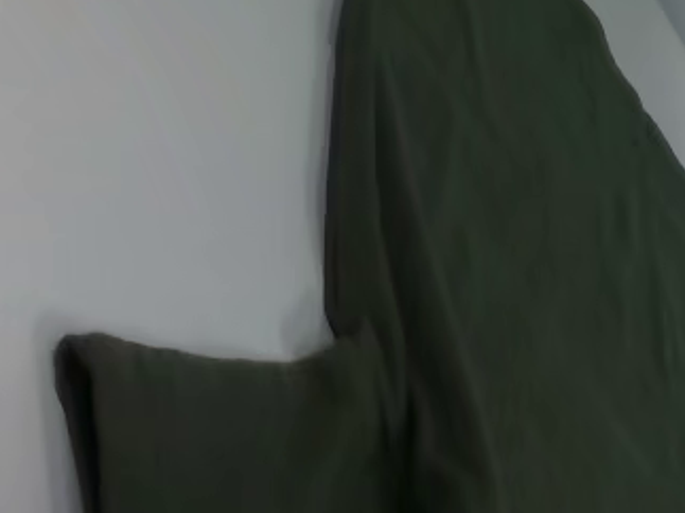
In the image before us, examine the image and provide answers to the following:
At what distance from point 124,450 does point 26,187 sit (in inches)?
1.94

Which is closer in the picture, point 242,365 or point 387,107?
point 242,365

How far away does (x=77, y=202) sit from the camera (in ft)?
0.767

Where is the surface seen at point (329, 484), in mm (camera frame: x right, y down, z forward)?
(-3, 47, 265)

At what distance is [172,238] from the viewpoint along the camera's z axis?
10.13 inches

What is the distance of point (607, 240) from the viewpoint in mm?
556

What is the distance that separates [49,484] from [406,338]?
0.123 m

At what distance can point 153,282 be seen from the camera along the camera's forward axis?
9.61 inches

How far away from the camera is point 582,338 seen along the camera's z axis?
1.529 ft

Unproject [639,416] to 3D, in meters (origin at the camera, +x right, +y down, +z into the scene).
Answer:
(0.109, 0.060, 0.487)

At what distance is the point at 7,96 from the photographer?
23.0 centimetres

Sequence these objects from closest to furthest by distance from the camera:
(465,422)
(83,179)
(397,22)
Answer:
(83,179) < (465,422) < (397,22)

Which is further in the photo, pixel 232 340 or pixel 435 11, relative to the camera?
pixel 435 11

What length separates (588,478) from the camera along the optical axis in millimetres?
409

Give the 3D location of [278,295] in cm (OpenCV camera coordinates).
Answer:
(-1.4, 0.9, 28.6)

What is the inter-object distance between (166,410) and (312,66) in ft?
0.516

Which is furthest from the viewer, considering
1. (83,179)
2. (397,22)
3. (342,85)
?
(397,22)

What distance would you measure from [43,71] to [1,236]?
0.148 feet

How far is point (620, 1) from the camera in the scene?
2.732 feet

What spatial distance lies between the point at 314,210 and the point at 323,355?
0.048 metres

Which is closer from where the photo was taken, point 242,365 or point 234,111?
point 242,365

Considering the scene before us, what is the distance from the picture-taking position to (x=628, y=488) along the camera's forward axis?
0.440 meters

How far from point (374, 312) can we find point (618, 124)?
0.395 metres
